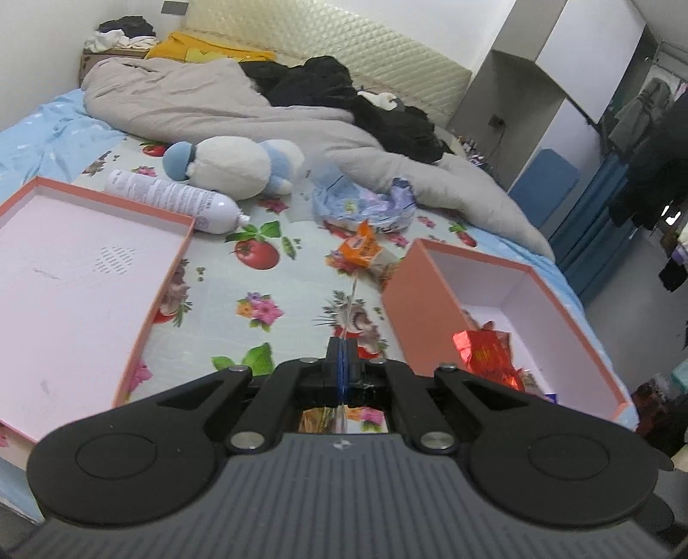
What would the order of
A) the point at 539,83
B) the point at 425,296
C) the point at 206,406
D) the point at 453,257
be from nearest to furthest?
1. the point at 206,406
2. the point at 425,296
3. the point at 453,257
4. the point at 539,83

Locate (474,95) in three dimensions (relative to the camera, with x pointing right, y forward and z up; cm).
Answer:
(89.0, 182.4, 119.1)

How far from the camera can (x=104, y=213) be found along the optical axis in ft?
1.229

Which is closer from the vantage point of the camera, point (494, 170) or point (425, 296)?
point (425, 296)

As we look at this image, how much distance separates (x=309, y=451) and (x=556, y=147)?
7.507 feet

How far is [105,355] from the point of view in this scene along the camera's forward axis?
0.811 feet

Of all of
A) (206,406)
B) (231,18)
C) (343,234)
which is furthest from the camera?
(231,18)

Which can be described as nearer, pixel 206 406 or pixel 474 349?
pixel 206 406

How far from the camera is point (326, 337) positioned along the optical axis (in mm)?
395

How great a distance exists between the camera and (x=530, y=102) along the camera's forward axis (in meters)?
1.695

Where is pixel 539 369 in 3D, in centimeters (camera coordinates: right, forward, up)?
(36.9, 50.6, -18.5)

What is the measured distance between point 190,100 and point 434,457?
909 mm

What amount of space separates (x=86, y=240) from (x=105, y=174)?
18.6 centimetres

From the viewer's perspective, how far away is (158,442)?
0.050m

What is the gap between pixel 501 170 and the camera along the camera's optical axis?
1.955 meters

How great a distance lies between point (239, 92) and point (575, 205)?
2440 mm

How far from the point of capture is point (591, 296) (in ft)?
6.303

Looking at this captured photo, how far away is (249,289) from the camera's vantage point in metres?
0.402

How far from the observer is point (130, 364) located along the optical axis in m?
0.233

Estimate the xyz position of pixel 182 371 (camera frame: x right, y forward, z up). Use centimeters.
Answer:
(-16.0, 28.0, -9.9)

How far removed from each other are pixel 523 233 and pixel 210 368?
985 millimetres

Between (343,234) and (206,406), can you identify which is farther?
(343,234)

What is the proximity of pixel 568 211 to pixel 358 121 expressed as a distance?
2067mm
